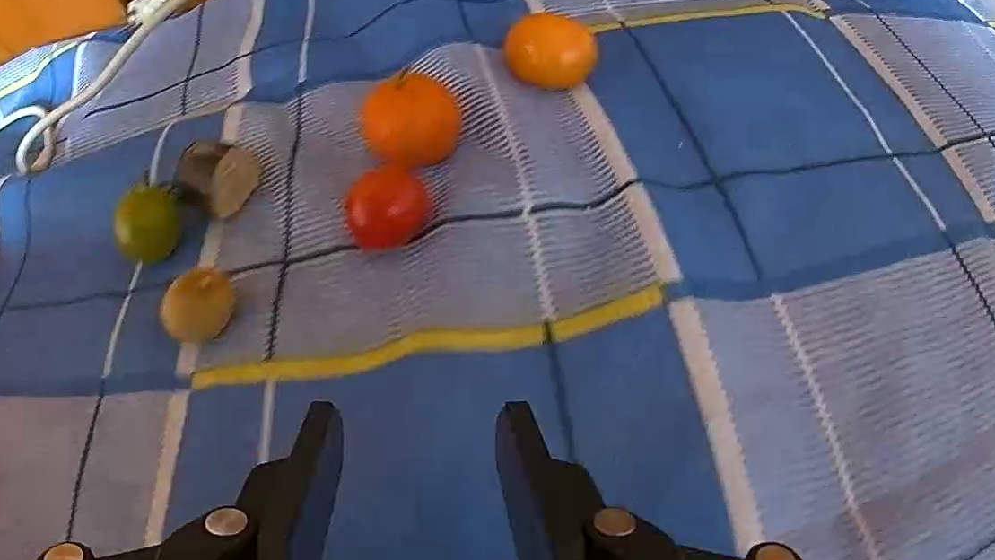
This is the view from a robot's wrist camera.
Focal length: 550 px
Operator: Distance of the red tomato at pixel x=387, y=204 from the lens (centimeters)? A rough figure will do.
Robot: 19cm
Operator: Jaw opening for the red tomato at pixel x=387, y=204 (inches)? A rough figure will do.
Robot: 1in
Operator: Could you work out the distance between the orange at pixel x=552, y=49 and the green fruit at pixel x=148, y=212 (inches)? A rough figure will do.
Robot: 7in
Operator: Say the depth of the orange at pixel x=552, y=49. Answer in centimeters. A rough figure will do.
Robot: 21cm
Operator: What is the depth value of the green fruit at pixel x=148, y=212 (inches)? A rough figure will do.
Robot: 8in
